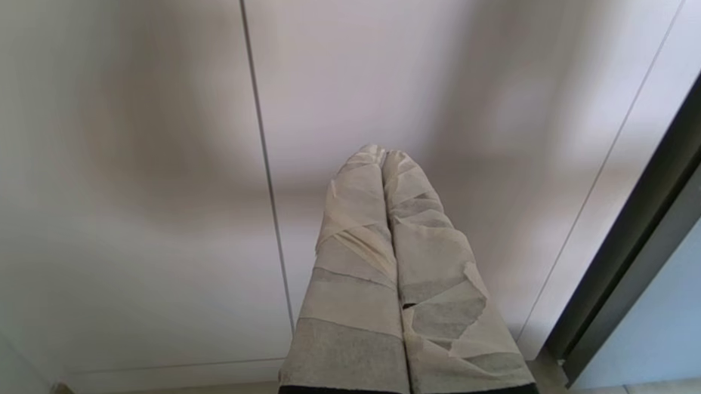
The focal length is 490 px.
depth of the pale cabinet doors at x=81, y=104
A: 346 millimetres
B: 523 millimetres
Answer:
B
Pixel x=620, y=23 nearer to the lens than pixel x=140, y=364?
A: No
B: Yes
Answer:
B
How distant is the pale cabinet doors at x=81, y=104 from pixel x=125, y=164?
A: 91 millimetres
B: 62 millimetres
Answer:
A
What's the depth of pixel x=125, y=164 in this frame?
A: 381 millimetres
B: 589 millimetres
C: 159 millimetres
D: 246 millimetres
Answer:
B
